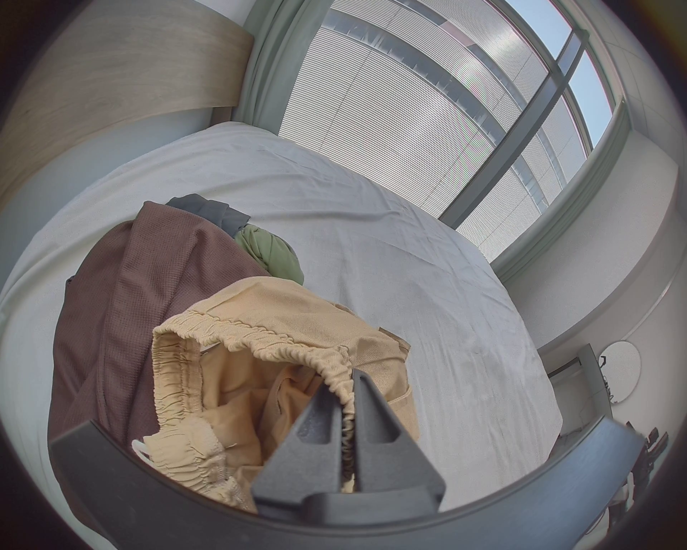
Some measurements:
Input: Out of the spot at (434, 372) and the spot at (345, 202), which one is the farther away?
Output: spot at (345, 202)
Input: Along the viewing direction, how far away is the spot at (426, 427)? Answer in mm. A rough figure will do.
Output: 225
Input: Report the depth value at the spot at (398, 180). Answer in mm. A rough figure will do.
Output: 1135
